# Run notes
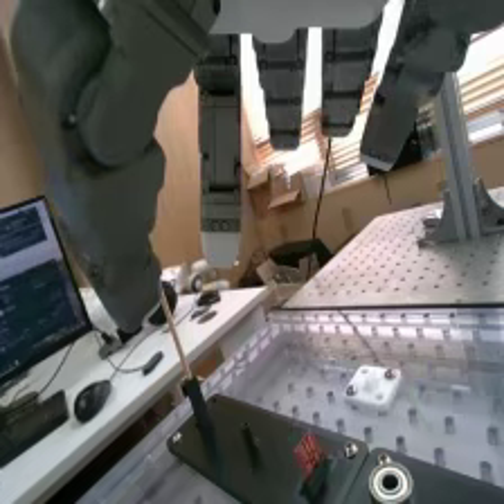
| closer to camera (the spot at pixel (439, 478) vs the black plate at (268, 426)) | The spot at pixel (439, 478) |
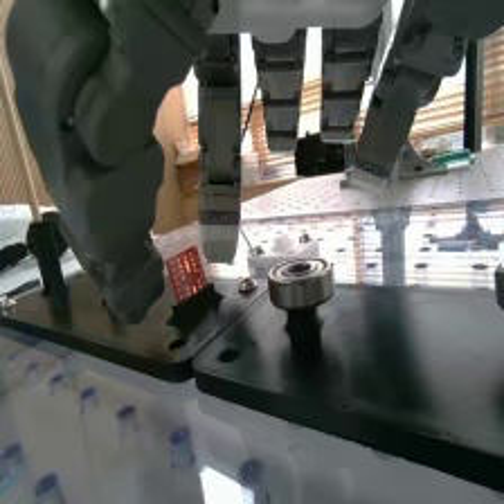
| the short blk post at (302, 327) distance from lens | 110 mm |
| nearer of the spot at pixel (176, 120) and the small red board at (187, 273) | The small red board at (187, 273) |
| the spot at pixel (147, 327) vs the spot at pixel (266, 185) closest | The spot at pixel (147, 327) |
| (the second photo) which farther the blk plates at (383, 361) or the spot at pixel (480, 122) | The spot at pixel (480, 122) |
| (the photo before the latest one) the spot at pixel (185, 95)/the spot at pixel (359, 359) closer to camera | The spot at pixel (359, 359) |
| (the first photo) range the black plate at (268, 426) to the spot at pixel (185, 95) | 3298 mm |
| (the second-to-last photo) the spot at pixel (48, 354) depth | 835 mm |
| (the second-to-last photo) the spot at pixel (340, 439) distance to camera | 233 mm |
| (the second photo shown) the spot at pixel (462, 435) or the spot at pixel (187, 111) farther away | The spot at pixel (187, 111) |
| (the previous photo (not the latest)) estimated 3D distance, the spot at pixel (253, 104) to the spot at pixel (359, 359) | 3595 mm |
